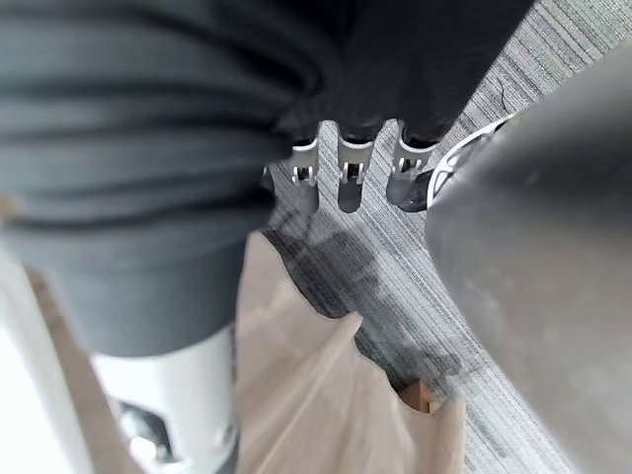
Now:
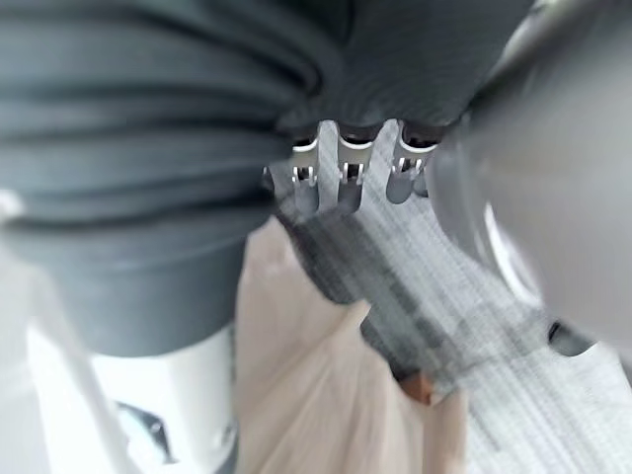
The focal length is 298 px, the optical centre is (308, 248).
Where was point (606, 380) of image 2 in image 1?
hidden
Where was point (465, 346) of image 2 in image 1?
[462, 352]
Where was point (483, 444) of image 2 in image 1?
[488, 451]
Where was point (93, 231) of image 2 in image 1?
on the gripper
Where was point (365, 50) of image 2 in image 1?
on the gripper
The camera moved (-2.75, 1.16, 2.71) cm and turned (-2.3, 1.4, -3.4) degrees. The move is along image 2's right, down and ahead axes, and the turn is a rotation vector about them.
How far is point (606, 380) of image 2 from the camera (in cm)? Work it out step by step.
Same point in image 1: hidden, so can't triangulate
Estimated depth ≈ 53.4 cm
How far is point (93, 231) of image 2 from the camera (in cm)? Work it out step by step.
Same point in image 1: it moves with the camera, so can't triangulate
Estimated depth ≈ 4.8 cm
